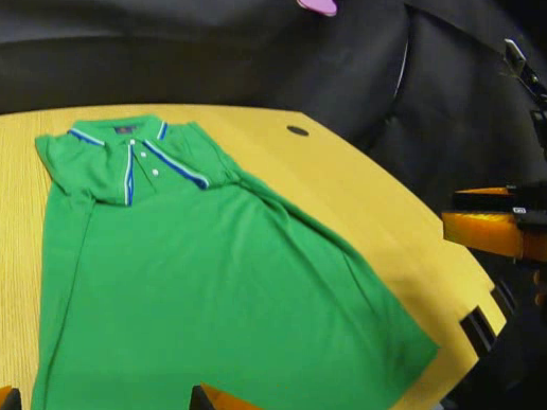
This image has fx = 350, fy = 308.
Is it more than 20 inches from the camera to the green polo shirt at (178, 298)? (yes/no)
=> no
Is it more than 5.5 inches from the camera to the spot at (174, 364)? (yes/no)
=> yes
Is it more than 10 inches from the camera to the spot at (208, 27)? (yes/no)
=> yes
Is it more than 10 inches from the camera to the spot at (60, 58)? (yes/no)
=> yes
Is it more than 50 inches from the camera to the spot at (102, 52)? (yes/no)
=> no
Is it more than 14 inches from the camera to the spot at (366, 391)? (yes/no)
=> no
